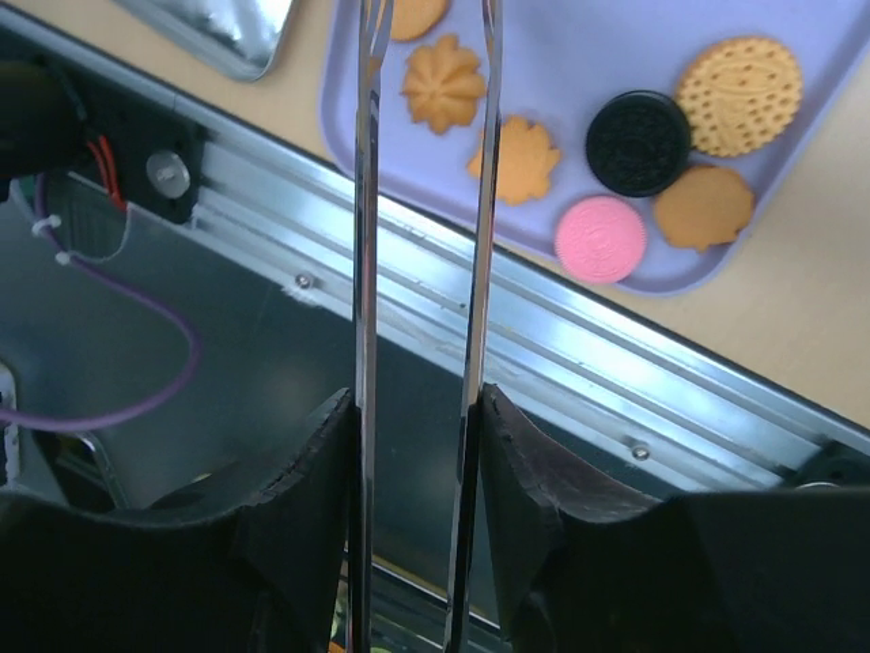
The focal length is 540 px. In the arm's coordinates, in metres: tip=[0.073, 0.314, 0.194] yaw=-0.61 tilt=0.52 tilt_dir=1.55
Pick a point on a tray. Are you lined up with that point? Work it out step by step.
Tray: at (575, 55)
Where the gripper would land: (518, 245)
Error right in the image ≈ 0.020 m
Error up in the image ≈ 0.090 m
Image right, in the arm's axes = (cos(yaw), sin(yaw)) = (cos(-0.61), sin(-0.61)) = (0.820, -0.573)
Image up, in the arm's axes = (-sin(yaw), cos(yaw)) = (0.573, 0.820)
Move = error right · image right + error up · image up = 0.020 · (0.820, -0.573) + 0.090 · (0.573, 0.820) = (0.068, 0.062) m
Goal = tip + move = (0.073, 0.314) + (0.068, 0.062) = (0.141, 0.376) m
Length of the move = √(0.068² + 0.062²) = 0.092 m
Lined up (within 0.02 m)? 0.092 ≥ 0.02, so no
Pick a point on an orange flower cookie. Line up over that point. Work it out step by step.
Orange flower cookie: at (442, 87)
Where the gripper would land: (518, 245)
Error right in the image ≈ -0.039 m
Error up in the image ≈ 0.077 m
Image right, in the arm's axes = (cos(yaw), sin(yaw)) = (cos(-0.61), sin(-0.61)) = (0.820, -0.573)
Image up, in the arm's axes = (-sin(yaw), cos(yaw)) = (0.573, 0.820)
Move = error right · image right + error up · image up = -0.039 · (0.820, -0.573) + 0.077 · (0.573, 0.820) = (0.012, 0.085) m
Goal = tip + move = (0.073, 0.314) + (0.012, 0.085) = (0.085, 0.399) m
Length of the move = √(0.012² + 0.085²) = 0.086 m
Already lined up (within 0.02 m)? 0.086 ≥ 0.02, so no
